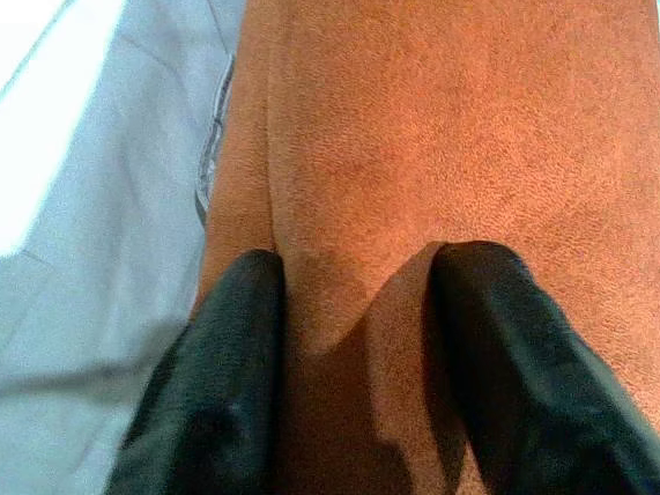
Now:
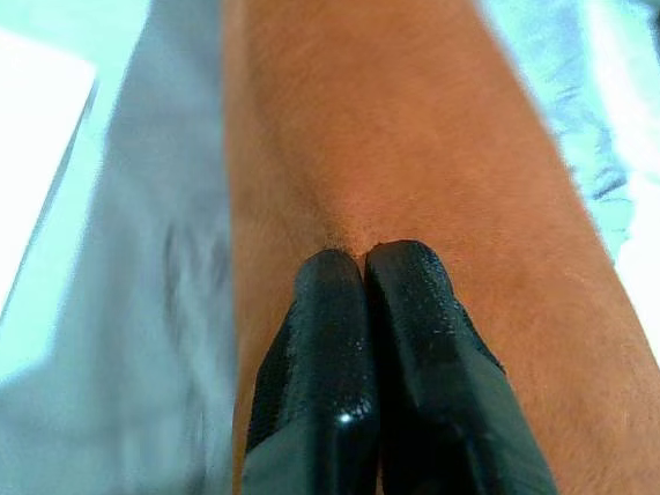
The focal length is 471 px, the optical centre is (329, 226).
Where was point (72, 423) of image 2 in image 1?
[62, 243]
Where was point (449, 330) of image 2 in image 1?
on the gripper
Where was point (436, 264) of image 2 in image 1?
on the gripper
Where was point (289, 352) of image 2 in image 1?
on the gripper
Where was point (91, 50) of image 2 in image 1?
out of view
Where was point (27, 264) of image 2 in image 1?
[46, 32]
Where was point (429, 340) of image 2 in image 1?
on the gripper
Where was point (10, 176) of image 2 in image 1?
out of view
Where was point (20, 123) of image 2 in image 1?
out of view
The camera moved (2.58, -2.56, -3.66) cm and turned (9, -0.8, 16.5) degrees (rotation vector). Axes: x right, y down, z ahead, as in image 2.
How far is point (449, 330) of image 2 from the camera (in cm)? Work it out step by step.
Same point in image 1: it moves with the camera, so can't triangulate
Depth ≈ 6.4 cm
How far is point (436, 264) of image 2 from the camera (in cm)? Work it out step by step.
Same point in image 1: it moves with the camera, so can't triangulate
Depth ≈ 8.1 cm
